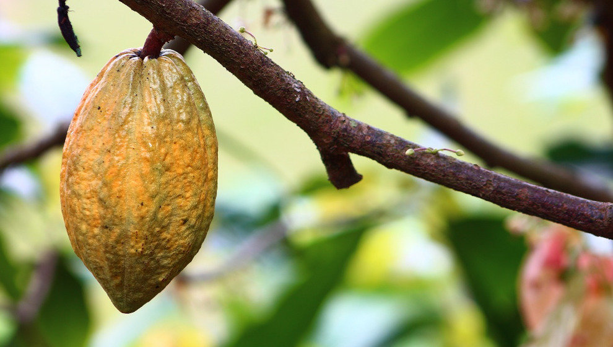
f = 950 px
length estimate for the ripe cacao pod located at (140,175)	16.5 centimeters
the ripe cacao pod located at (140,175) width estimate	10.0 centimeters
